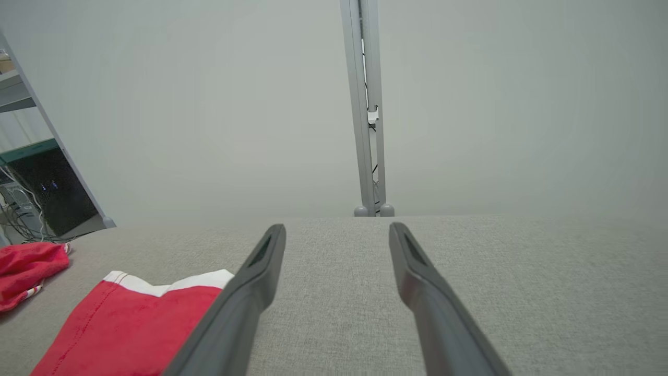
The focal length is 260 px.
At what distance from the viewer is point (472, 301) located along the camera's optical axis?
0.793ft

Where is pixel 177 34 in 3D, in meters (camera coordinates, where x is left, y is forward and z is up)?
(0.378, 0.613, 0.422)

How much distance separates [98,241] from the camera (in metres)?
0.50

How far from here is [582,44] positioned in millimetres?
471

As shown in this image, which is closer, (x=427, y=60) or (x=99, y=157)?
(x=427, y=60)

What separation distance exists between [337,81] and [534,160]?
49.4cm

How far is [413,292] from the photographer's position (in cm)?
8.1

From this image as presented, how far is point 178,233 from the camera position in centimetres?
47.3

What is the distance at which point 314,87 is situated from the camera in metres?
0.61

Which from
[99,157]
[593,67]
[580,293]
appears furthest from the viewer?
[99,157]

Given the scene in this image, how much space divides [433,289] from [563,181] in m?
0.74

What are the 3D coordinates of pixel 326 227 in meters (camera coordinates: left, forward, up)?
(0.011, 0.413, -0.032)

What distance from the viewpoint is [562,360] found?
184 mm

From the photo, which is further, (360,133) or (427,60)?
(360,133)

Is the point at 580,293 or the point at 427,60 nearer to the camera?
the point at 580,293

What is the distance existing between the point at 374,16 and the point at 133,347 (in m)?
0.65

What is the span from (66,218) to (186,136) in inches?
52.03

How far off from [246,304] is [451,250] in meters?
0.30

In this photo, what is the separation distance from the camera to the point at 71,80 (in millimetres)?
718

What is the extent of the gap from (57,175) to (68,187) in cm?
9.5

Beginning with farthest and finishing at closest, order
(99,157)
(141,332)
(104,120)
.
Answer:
1. (99,157)
2. (104,120)
3. (141,332)

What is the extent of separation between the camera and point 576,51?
47.9cm

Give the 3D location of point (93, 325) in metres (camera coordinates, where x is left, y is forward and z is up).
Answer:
(0.201, 0.208, -0.099)
